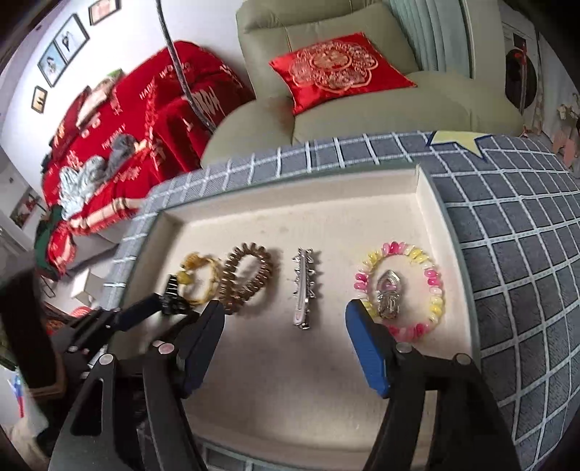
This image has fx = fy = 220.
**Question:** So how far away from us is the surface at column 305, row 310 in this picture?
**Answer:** About 14.8 centimeters.

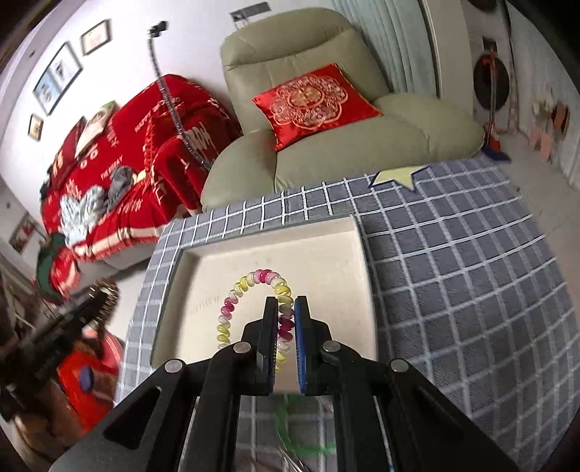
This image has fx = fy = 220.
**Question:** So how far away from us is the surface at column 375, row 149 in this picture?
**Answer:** About 54.1 centimeters.

